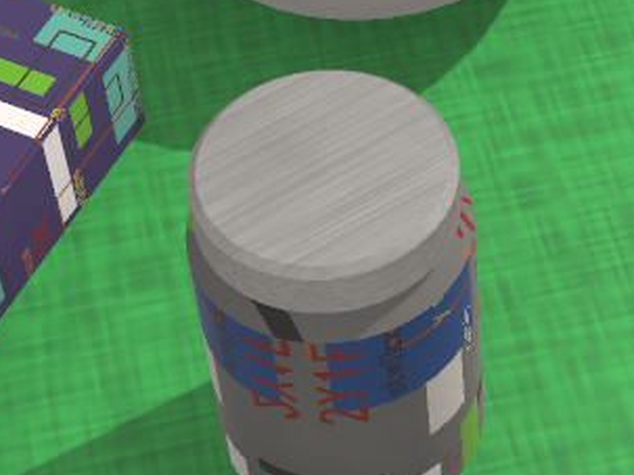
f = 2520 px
range to the jar at (x=337, y=296)	50.2 centimetres.
the point at (x=503, y=275) distance to camera	61.2 centimetres.
the point at (x=331, y=19) depth from viewpoint	67.0 centimetres.
measured depth of the point at (x=306, y=7)	63.4 centimetres.
distance camera to the point at (x=70, y=310)	61.7 centimetres.
more remote of the point at (x=55, y=141) and the point at (x=427, y=300)	The point at (x=55, y=141).
the point at (x=494, y=469) range from camera	57.8 centimetres.
